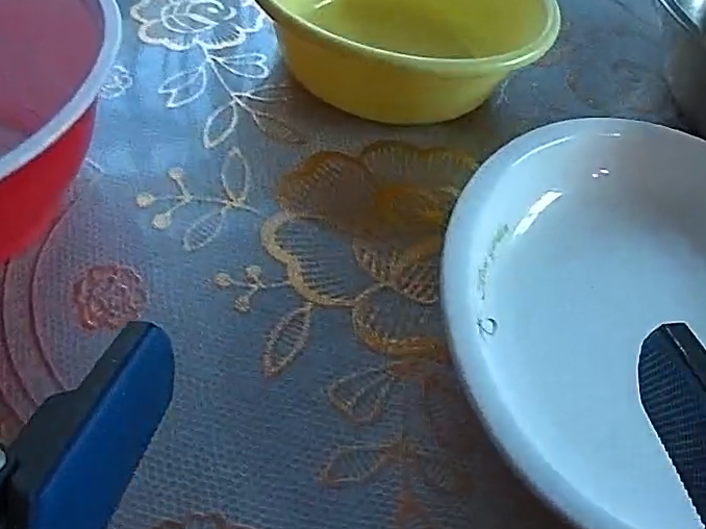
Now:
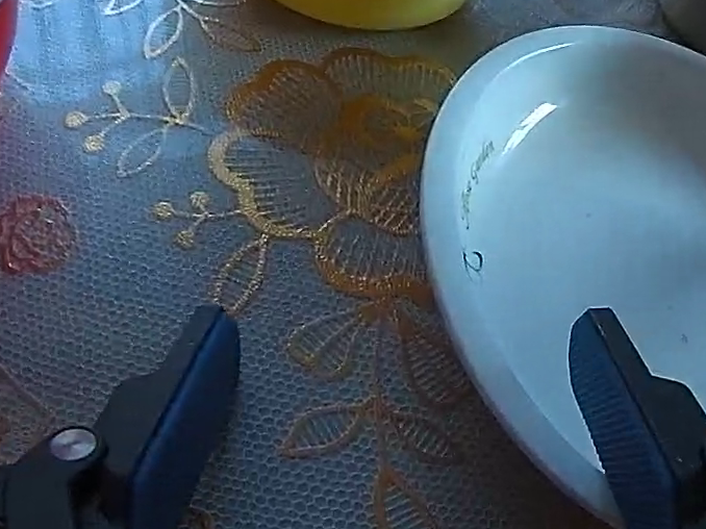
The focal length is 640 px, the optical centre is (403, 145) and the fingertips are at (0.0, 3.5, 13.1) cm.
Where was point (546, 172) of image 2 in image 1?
[556, 249]
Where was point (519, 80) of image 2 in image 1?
[531, 170]
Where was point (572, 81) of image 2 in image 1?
[579, 170]
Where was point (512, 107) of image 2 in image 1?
[525, 194]
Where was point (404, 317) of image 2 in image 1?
[428, 373]
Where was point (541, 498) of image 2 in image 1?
[541, 527]
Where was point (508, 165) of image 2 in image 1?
[521, 244]
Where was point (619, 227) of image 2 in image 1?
[621, 296]
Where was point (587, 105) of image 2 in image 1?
[593, 191]
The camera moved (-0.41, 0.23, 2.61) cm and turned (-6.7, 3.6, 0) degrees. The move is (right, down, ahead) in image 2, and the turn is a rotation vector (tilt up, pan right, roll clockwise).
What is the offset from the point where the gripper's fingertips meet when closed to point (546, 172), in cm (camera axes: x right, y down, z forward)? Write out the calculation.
Match in image 1: (556, 249)
Lens distortion: small
With the camera's turn undone = (556, 249) rotated by (6.7, -3.6, 0) degrees = (512, 172)
Disparity in x = 512 - 546 = -34 px
Pixels from centre = 512 - 403 = 109 px
Depth = (focal length * move right - pixels from centre * move ahead) / disparity = (640 * (-0.41) - 109 * 2.61) / (-34) = (-262.4 - 284.49) / (-34) = -546.89 / (-34) = 16.1 cm
Right of the camera = (x - centre x) * depth / focal length = (546 - 403) * 16.1 / 640 = 3.6 cm
Down from the camera = (y - centre y) * depth / focal length = (172 - 145) * 16.1 / 640 = 0.7 cm
Offset = (right, down, depth) - fingertips = (3.6, 0.7, 16.1) - (0.0, 3.5, 13.1) = (3.6, -2.8, 3.0) cm
Between the fingers? no
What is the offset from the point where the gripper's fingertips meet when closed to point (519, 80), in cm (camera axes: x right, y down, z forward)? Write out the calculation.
Match in image 1: (531, 170)
Lens distortion: small
With the camera's turn undone = (531, 170) rotated by (6.7, -3.6, 0) degrees = (490, 95)
Disparity in x = 490 - 519 = -29 px
Pixels from centre = 490 - 403 = 87 px
Depth = (focal length * move right - pixels from centre * move ahead) / disparity = (640 * (-0.41) - 87 * 2.61) / (-29) = (-262.4 - 227.07) / (-29) = -489.47 / (-29) = 16.9 cm
Right of the camera = (x - centre x) * depth / focal length = (519 - 403) * 16.9 / 640 = 3.1 cm
Down from the camera = (y - centre y) * depth / focal length = (80 - 145) * 16.9 / 640 = -1.7 cm
Offset = (right, down, depth) - fingertips = (3.1, -1.7, 16.9) - (0.0, 3.5, 13.1) = (3.1, -5.2, 3.8) cm
Between the fingers? no
